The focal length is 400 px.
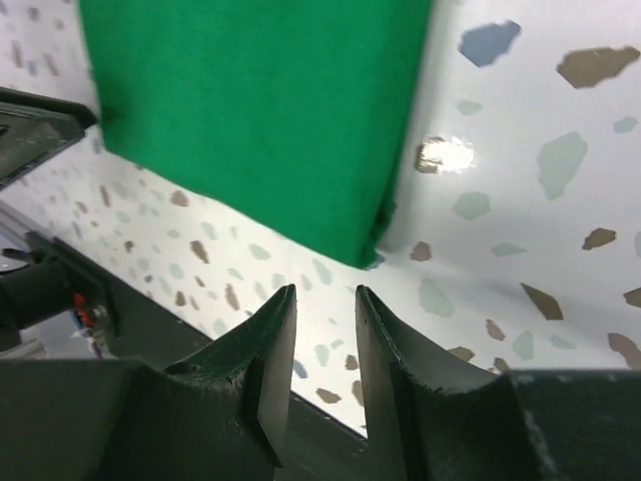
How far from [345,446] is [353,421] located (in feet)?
0.085

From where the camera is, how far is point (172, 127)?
221 millimetres

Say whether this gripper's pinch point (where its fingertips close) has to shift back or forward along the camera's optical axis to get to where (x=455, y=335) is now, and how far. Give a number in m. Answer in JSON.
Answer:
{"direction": "forward", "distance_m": 0.027}

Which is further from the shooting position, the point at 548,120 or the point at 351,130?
the point at 351,130

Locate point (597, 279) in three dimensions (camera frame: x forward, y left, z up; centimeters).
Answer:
(13.3, -9.2, -1.1)

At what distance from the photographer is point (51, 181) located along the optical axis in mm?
407

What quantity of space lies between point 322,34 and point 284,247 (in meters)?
0.111

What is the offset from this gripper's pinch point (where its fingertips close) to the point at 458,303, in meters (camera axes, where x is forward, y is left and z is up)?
(0.020, -0.057, -0.006)

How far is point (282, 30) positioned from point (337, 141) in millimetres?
51

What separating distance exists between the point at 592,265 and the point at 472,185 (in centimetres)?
4.8

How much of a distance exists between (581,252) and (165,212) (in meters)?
0.259

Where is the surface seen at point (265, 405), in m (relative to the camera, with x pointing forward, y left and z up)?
(0.077, 0.012, -0.031)

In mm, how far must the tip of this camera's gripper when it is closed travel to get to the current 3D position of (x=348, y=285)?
56

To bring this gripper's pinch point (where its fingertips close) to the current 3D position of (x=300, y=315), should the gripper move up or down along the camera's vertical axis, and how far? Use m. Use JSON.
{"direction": "down", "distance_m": 0.023}

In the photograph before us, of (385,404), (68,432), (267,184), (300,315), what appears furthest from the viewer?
(300,315)

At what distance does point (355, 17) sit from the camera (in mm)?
140

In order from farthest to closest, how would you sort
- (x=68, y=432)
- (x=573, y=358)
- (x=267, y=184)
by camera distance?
(x=267, y=184) → (x=573, y=358) → (x=68, y=432)

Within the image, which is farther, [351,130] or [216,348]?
[351,130]

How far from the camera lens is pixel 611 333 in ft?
0.447

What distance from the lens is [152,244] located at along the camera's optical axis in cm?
31.9

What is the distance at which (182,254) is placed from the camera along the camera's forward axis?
0.296 m

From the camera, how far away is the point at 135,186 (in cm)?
30.2

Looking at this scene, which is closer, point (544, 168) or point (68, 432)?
point (68, 432)

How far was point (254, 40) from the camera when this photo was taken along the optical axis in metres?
0.171

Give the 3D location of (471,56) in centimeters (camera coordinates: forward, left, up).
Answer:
(13.1, -4.8, 6.4)

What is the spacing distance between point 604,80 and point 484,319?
0.312ft

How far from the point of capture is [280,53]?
16.4 cm
